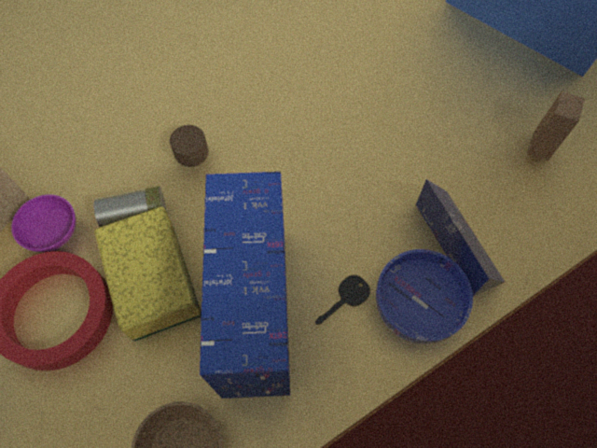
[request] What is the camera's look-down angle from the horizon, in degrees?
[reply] 65°
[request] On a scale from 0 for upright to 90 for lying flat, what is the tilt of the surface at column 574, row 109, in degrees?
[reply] 90°
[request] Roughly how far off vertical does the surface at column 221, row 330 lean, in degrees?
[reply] 90°
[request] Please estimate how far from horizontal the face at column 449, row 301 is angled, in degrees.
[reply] 0°
